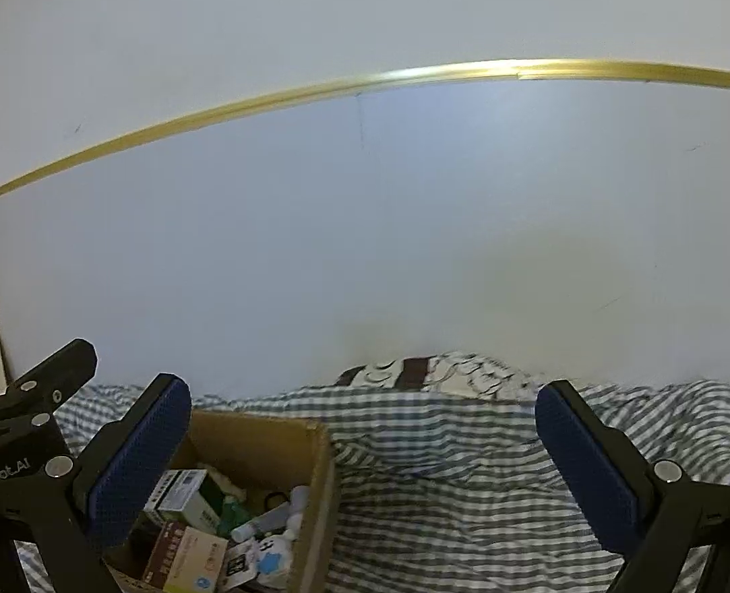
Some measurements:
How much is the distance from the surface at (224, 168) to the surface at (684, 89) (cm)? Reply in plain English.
The real-world distance between the surface at (224, 168) and the surface at (684, 89) is approximately 67 cm.
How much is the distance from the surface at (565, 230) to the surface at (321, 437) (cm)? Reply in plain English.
The real-world distance between the surface at (565, 230) and the surface at (321, 437) is approximately 40 cm.
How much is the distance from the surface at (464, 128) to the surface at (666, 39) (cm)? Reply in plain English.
The real-world distance between the surface at (464, 128) and the surface at (666, 39) is approximately 33 cm.
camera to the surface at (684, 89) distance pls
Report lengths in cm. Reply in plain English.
Along the camera's viewing axis, the surface at (684, 89) is 38 cm out.
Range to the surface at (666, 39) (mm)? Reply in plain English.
The depth of the surface at (666, 39) is 364 mm.
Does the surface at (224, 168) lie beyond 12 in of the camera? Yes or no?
Yes
